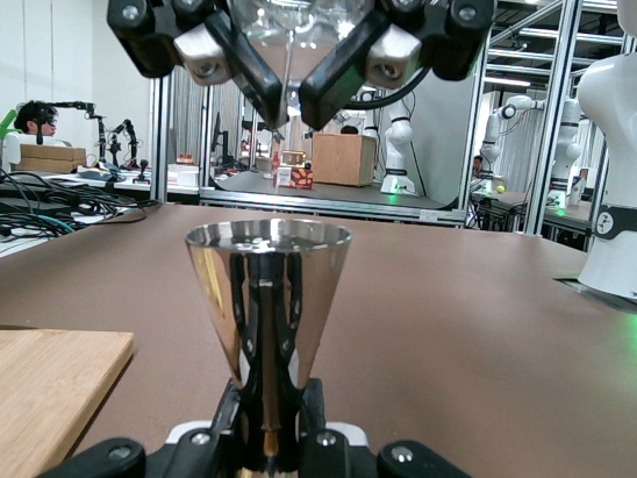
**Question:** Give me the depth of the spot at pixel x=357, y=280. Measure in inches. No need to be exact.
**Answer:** 28 inches

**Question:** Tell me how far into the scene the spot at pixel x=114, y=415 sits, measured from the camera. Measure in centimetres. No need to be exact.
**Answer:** 30 centimetres

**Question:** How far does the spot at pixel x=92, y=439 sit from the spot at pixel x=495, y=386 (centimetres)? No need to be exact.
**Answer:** 33 centimetres

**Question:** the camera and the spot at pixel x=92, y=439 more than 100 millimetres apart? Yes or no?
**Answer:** Yes

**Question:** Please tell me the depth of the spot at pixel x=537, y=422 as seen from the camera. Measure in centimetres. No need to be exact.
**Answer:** 36 centimetres

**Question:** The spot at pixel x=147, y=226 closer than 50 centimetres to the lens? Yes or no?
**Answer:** No

